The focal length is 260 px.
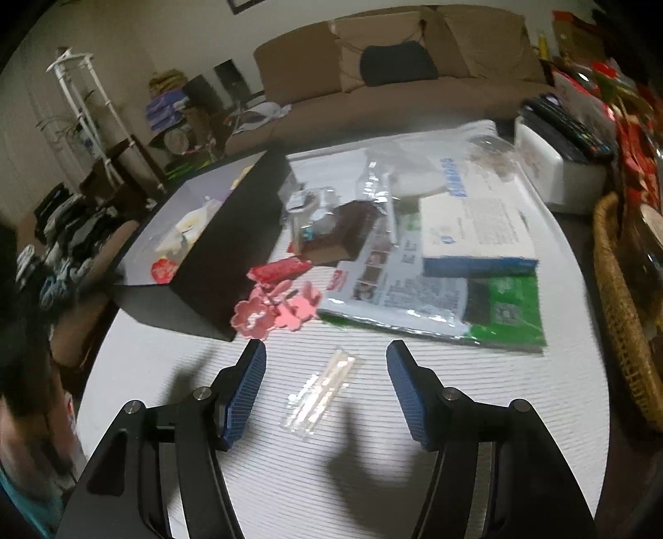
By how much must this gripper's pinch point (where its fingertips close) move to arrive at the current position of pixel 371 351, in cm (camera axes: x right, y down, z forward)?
(4.3, 3.7, 10.5)

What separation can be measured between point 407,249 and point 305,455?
0.792 feet

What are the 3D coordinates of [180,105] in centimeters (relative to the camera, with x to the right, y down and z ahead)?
(-105.3, -122.5, 132.9)

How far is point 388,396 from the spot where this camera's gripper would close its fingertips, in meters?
0.113

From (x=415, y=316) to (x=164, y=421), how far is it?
213 millimetres

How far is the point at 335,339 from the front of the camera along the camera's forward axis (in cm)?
25.5

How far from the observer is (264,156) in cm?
36.5

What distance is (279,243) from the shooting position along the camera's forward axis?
394 millimetres

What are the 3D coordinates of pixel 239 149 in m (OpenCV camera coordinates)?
(-0.421, -0.608, 1.085)

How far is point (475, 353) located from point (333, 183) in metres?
0.378

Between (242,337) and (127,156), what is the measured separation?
1.648 m

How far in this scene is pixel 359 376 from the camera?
0.221 m

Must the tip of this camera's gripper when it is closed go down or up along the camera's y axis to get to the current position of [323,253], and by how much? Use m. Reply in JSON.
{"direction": "up", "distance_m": 0.062}

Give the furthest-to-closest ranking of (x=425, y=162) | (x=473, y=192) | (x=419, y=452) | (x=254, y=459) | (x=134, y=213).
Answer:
(x=134, y=213), (x=425, y=162), (x=473, y=192), (x=254, y=459), (x=419, y=452)

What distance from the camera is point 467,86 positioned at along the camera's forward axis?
75.6 centimetres

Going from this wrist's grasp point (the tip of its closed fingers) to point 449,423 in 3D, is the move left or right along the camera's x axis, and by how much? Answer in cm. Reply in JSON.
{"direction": "right", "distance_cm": 3.6}

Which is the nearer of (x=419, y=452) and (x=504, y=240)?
(x=419, y=452)

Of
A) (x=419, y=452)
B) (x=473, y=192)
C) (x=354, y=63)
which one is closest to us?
(x=419, y=452)

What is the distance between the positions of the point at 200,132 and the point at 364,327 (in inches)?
75.48

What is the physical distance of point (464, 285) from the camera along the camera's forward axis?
23.4 centimetres

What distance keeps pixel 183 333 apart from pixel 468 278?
1.259ft

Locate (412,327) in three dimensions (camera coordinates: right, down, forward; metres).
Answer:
(0.078, 0.047, 0.217)

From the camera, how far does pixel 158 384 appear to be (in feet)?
0.944

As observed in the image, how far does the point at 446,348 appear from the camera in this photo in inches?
8.20

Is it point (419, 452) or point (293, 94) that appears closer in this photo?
point (419, 452)

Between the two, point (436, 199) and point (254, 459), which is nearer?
point (254, 459)

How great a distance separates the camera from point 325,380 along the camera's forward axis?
22.9cm
